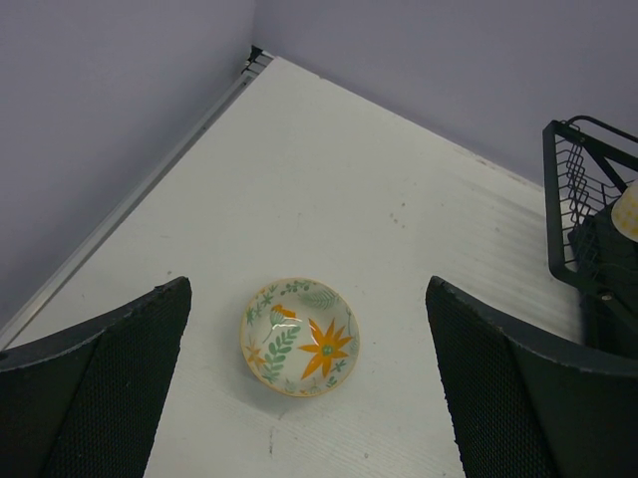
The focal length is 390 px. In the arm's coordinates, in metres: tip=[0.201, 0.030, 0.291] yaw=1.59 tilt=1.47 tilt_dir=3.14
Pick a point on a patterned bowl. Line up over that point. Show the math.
Patterned bowl: at (300, 329)
Where the gripper would land: (237, 435)
Offset right in the picture: about 0.055 m
Offset up in the picture: about 0.111 m
Picture right, in the arm's axes = (cos(yaw), sin(yaw)) = (cos(1.59), sin(1.59)) = (-0.019, 1.000)
Picture up, in the arm's axes = (-sin(yaw), cos(yaw)) = (-1.000, -0.019)
Move = offset right * picture right + offset up * picture up = 0.055 * (-0.019, 1.000) + 0.111 * (-1.000, -0.019) = (-0.112, 0.053) m
Target = tip + move = (0.201, 0.030) + (-0.112, 0.053) = (0.089, 0.083) m
Length of the move = sqrt((-0.112)^2 + 0.053^2) = 0.124 m
Lined up before the move (within 0.02 m)? 0.124 >= 0.02, so no
